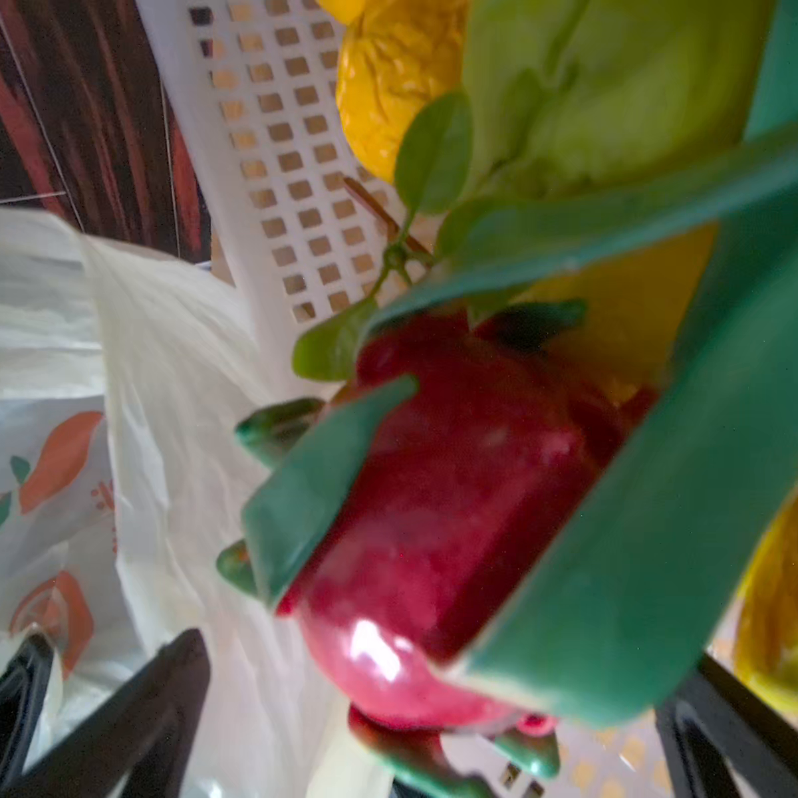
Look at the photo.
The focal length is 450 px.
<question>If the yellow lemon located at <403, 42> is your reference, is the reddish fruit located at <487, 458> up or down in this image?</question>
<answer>down</answer>
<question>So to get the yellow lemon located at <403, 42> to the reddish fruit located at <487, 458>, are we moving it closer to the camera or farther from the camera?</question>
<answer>closer</answer>
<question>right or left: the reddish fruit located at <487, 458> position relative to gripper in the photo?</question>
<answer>right</answer>
